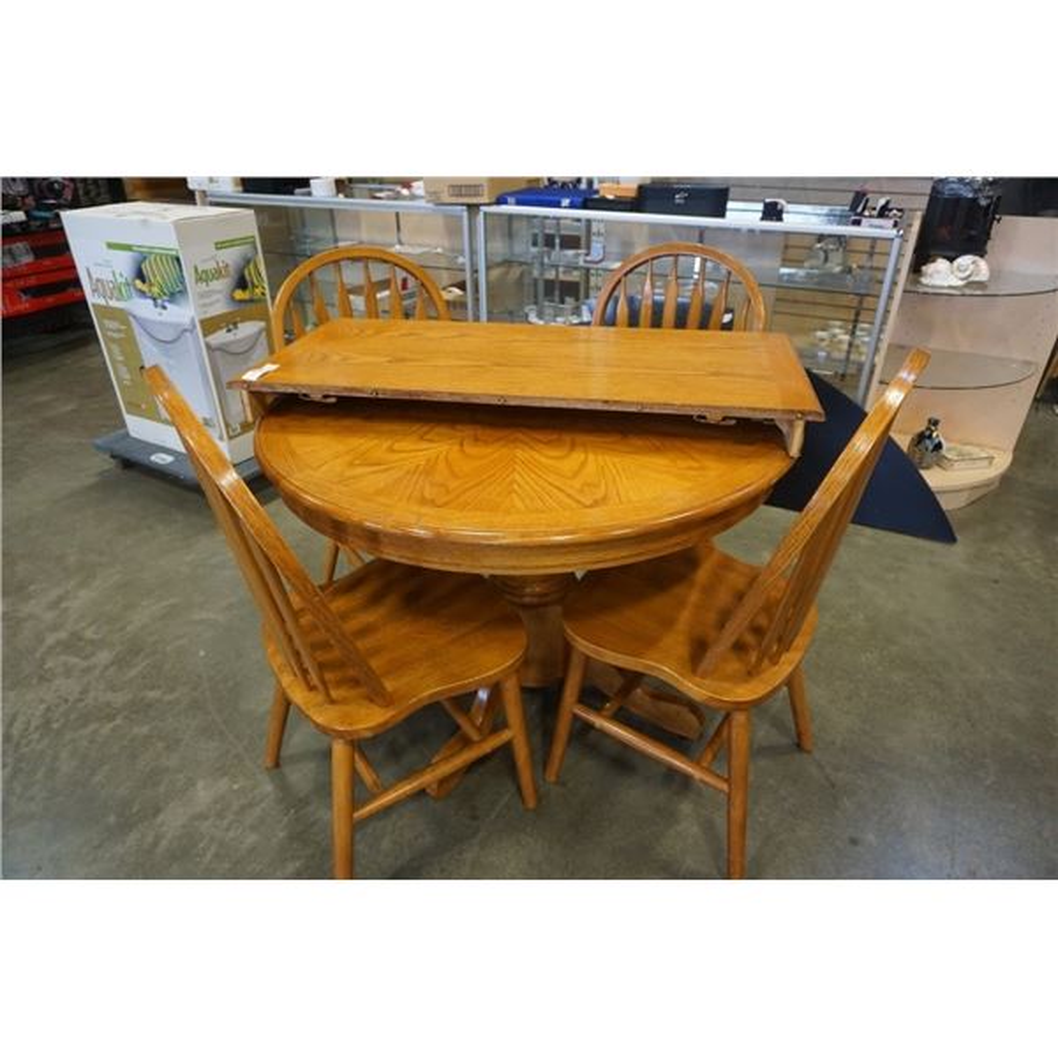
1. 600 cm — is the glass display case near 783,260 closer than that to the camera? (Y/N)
Y.
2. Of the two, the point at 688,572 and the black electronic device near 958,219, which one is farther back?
black electronic device near 958,219
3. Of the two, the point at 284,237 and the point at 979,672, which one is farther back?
point at 284,237
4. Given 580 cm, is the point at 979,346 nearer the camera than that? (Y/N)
Y.
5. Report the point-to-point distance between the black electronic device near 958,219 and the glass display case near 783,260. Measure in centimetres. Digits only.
63
